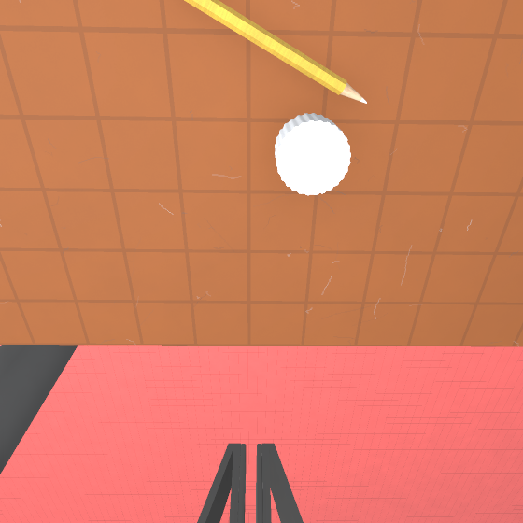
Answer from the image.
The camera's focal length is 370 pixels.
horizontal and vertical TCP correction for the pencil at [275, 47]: Right by 1.3cm, then up by 11.1cm
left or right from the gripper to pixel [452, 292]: Right
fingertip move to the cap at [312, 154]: Right by 3.5cm, then up by 5.7cm, then forward by 14.9cm
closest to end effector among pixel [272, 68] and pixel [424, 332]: Pixel [272, 68]
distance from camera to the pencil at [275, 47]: 20.5cm
